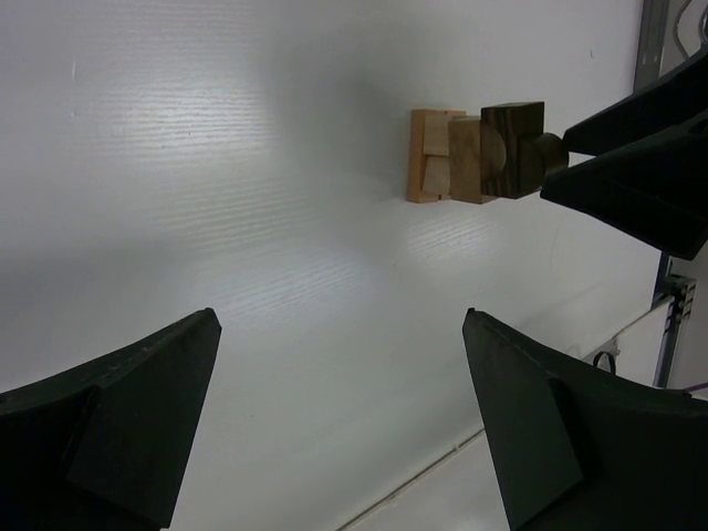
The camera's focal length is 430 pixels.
How far does the camera sit from the spot at pixel column 127, row 156? In metres, please.
0.238
Is the camera more than 0.043 meters away from the spot at pixel column 113, row 501? Answer yes or no.
yes
Compute the depth of the spot at pixel column 71, row 184 in camera coordinates. In metres, please.
0.226
